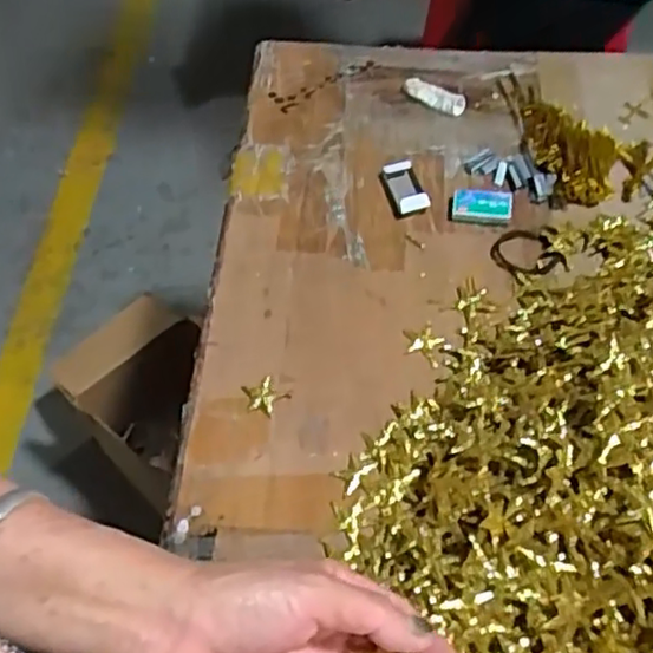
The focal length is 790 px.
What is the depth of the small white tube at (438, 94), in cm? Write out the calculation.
Edge pixels: (403, 85), (465, 108)
Real size ≈ 6.7 cm
Size in the image = √((465 − 403)² + (108 − 85)²) = 66 px
Distance from the camera = focal length × real size / size in the image = 790 × 6.7 / 66 = 80.2 cm
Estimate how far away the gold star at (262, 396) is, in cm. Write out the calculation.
Edge pixels: (241, 386), (271, 417)
Real size ≈ 3.3 cm
Size in the image = √((271 − 241)² + (417 − 386)²) = 43 px
Distance from the camera = focal length × real size / size in the image = 790 × 3.3 / 43 = 60.6 cm
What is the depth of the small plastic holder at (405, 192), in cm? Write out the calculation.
Edge pixels: (394, 162), (415, 214)
Real size ≈ 5.1 cm
Size in the image = √((415 − 394)² + (214 − 162)²) = 56 px
Distance from the camera = focal length × real size / size in the image = 790 × 5.1 / 56 = 71.9 cm
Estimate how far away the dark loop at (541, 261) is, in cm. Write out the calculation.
Edge pixels: (489, 255), (565, 255)
Real size ≈ 6.5 cm
Size in the image = 565 − 489 = 76 px
Distance from the camera = focal length × real size / size in the image = 790 × 6.5 / 76 = 67.6 cm
